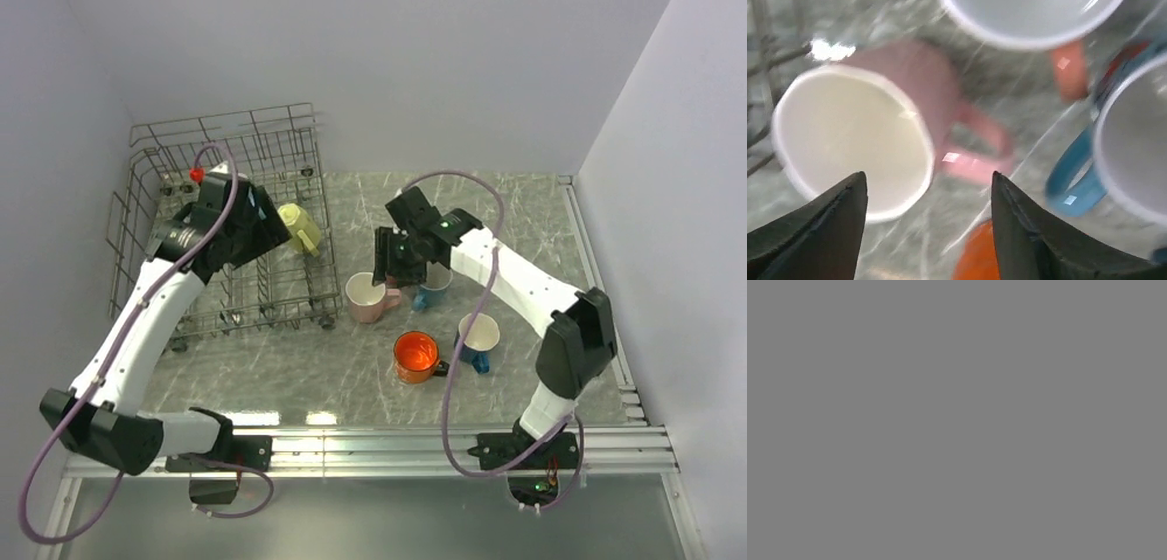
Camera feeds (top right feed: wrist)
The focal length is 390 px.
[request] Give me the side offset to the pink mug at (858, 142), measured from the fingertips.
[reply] 41 mm to the left.
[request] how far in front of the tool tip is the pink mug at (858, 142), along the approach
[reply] 56 mm.
